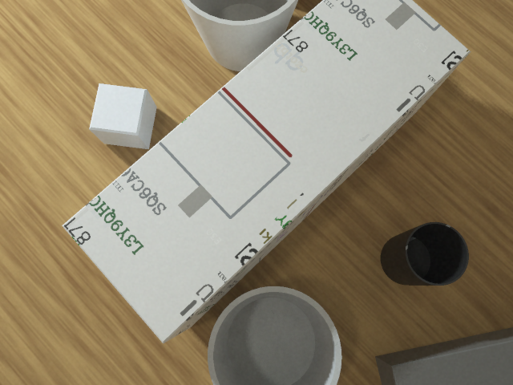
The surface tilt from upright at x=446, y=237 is 0°.
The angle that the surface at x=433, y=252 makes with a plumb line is 2°.
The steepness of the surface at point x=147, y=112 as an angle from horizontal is 90°.
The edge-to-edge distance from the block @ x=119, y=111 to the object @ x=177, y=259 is 38 millimetres.
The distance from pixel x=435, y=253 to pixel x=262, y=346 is 136 millimetres.
